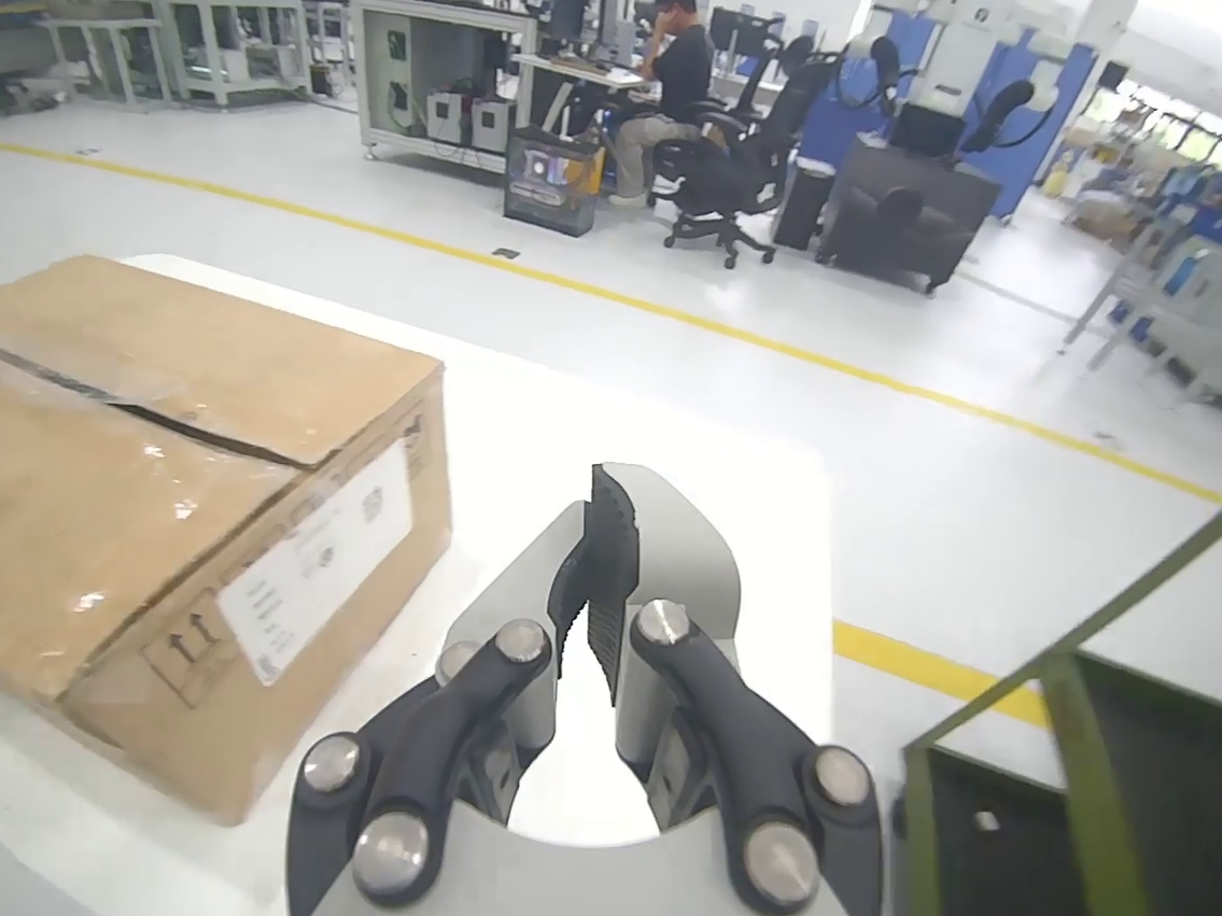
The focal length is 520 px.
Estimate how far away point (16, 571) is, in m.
0.182
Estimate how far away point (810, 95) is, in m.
2.394
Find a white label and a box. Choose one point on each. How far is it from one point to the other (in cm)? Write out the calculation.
White label: at (289, 593), depth ~ 25.4 cm
Box: at (188, 498), depth ~ 21.7 cm
Offset across the image ~ 5.1 cm
Depth offset = 25.4 - 21.7 = 3.7 cm
Total distance = sqrt(offset across the image**2 + depth offset**2) = sqrt(5.1**2 + 3.7**2) = 6.3 cm
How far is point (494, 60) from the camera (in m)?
3.101
